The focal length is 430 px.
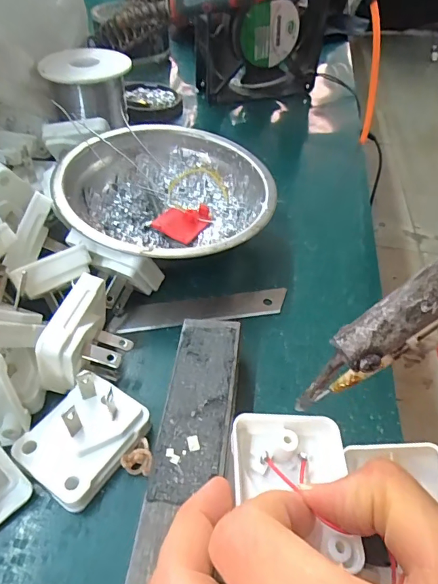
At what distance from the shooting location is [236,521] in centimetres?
10.6

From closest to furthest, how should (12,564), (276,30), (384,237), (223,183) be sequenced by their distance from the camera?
(12,564) → (223,183) → (276,30) → (384,237)

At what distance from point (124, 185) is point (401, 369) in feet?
3.28

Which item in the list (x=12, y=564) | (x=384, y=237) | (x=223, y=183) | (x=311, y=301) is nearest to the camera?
(x=12, y=564)

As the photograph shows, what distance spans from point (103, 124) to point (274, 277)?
0.541ft

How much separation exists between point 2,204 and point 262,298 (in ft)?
0.52

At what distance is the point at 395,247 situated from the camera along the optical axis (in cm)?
144.5

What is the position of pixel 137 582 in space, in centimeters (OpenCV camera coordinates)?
(-2.6, 9.2, 13.6)

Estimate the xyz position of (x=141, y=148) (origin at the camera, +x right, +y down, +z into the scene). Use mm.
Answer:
(-54, -100, 299)

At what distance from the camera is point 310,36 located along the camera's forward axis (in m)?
0.44

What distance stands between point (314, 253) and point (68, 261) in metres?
0.15

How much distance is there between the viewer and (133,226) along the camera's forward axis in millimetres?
273

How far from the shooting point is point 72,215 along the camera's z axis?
0.748ft

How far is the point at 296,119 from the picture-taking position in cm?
44.0

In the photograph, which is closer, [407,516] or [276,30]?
[407,516]

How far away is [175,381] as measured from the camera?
185 millimetres

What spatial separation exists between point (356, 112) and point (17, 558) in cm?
45.4

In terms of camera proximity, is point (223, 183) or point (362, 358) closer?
point (362, 358)

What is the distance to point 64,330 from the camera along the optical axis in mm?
181

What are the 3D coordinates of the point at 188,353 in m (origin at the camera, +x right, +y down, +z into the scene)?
(-0.014, 0.028, 0.194)

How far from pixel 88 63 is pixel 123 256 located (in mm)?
196

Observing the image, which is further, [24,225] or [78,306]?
[24,225]

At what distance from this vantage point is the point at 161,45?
50.0cm
